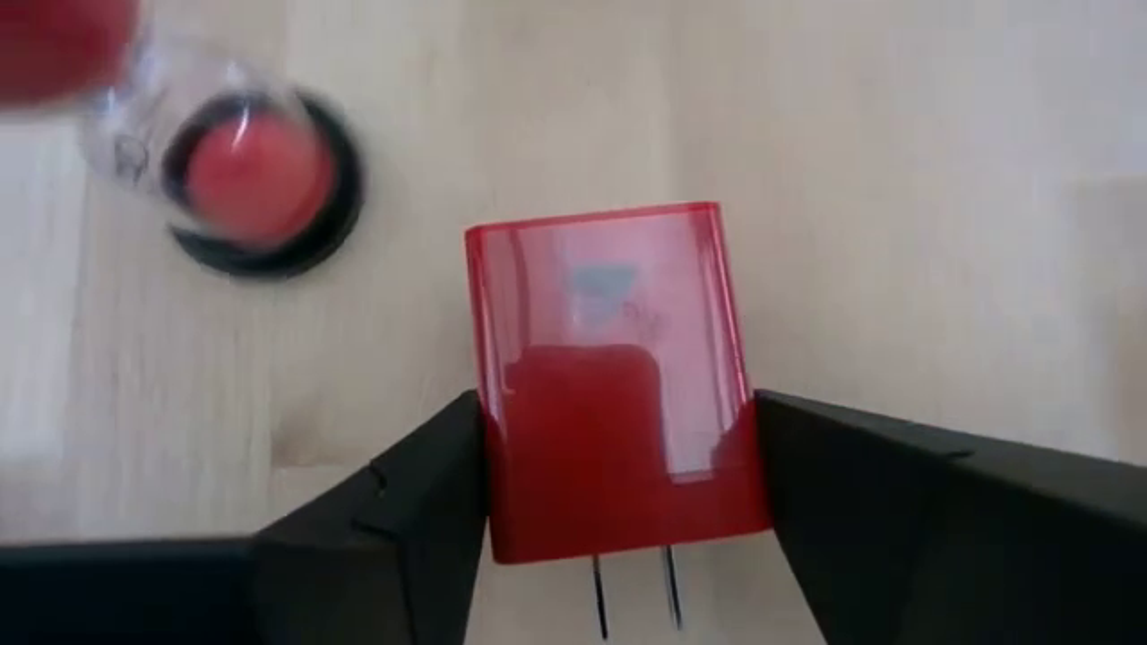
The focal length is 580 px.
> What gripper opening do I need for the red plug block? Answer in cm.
Around 4.4 centimetres
